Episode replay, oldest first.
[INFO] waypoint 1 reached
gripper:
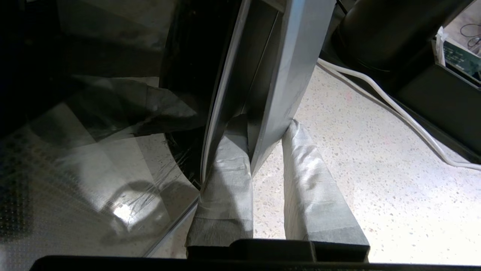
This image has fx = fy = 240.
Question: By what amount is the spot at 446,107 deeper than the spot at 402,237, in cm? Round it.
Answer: 6 cm.

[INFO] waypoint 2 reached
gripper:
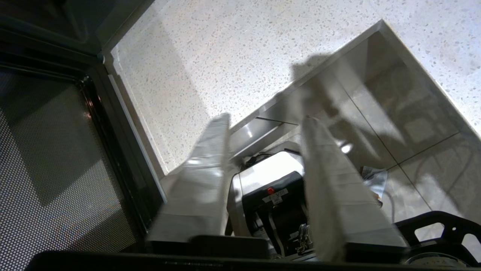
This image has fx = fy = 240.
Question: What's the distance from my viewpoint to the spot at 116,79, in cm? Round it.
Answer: 41 cm.

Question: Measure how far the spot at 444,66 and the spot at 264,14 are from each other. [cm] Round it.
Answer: 21 cm.

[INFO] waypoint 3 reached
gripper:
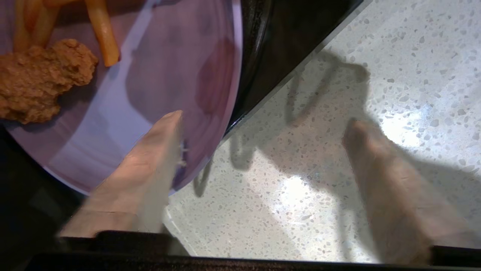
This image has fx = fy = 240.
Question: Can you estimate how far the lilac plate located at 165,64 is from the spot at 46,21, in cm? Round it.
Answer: 8 cm.

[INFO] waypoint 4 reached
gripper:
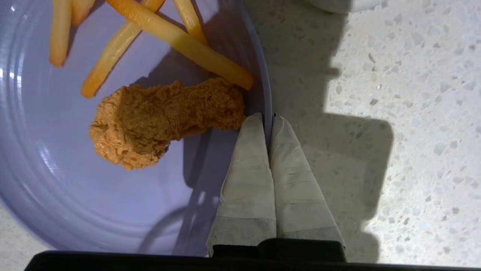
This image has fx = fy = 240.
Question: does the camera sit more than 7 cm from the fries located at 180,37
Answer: Yes.

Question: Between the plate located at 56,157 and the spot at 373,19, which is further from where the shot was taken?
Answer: The plate located at 56,157.

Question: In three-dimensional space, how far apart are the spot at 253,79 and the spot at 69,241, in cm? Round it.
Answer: 17 cm.

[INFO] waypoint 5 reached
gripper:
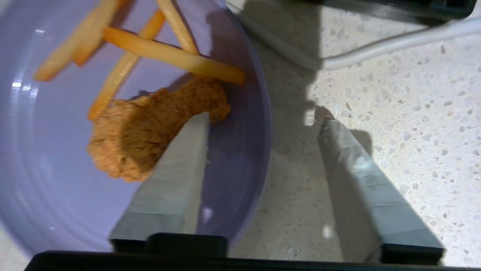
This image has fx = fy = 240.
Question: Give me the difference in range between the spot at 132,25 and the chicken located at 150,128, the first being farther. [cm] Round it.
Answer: 3 cm.

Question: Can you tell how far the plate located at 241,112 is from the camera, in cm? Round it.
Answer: 15 cm.

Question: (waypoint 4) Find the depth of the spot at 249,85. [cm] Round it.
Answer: 13 cm.

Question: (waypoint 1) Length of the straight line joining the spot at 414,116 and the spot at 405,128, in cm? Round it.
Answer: 3 cm.

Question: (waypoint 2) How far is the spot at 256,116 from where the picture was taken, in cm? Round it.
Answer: 33 cm.

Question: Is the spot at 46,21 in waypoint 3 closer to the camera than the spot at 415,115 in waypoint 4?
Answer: No.

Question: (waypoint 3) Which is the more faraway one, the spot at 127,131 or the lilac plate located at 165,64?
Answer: The spot at 127,131.

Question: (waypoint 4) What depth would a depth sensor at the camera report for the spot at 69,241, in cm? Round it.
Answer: 17 cm.

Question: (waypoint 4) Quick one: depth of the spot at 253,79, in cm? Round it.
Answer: 13 cm.

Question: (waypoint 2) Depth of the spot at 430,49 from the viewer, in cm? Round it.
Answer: 25 cm.

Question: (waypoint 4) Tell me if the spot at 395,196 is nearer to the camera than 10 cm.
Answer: No.

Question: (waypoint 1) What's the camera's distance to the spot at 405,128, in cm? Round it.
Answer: 36 cm.

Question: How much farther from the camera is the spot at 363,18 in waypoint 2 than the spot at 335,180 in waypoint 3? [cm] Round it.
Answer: 10 cm.

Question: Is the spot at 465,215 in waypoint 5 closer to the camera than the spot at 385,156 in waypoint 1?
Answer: Yes.

